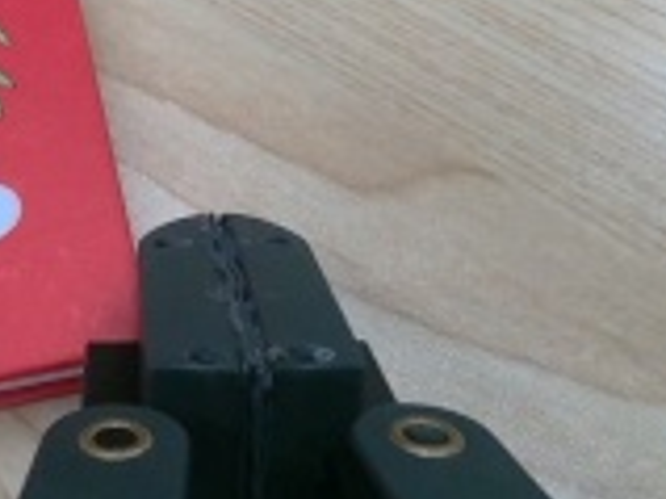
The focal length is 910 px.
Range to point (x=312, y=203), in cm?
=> 12.6 centimetres
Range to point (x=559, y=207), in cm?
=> 13.0 centimetres
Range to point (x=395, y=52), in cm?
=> 14.1 centimetres
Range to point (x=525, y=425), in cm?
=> 11.4 centimetres
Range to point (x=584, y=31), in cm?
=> 14.6 centimetres
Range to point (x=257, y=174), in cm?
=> 12.8 centimetres
